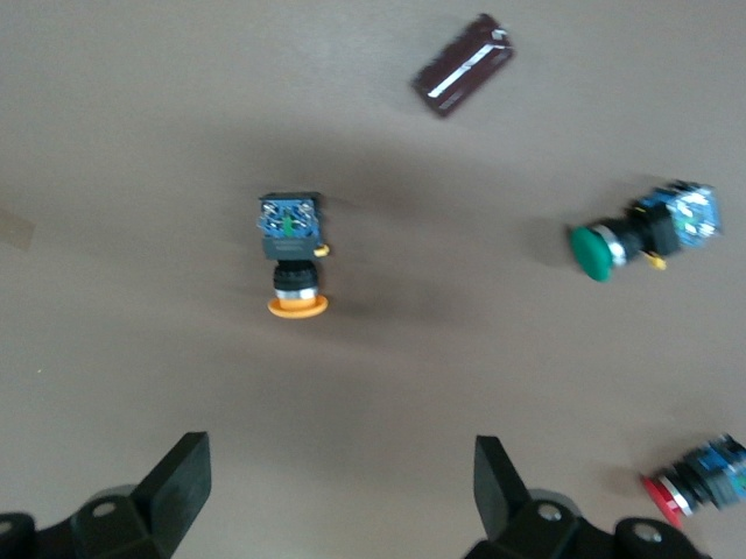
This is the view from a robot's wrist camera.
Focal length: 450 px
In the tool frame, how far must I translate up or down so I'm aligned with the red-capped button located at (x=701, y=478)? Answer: Down by 11.4 centimeters.
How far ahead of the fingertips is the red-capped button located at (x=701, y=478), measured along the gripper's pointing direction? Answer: Roughly 16.8 centimeters.
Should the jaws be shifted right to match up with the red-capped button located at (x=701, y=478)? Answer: Yes
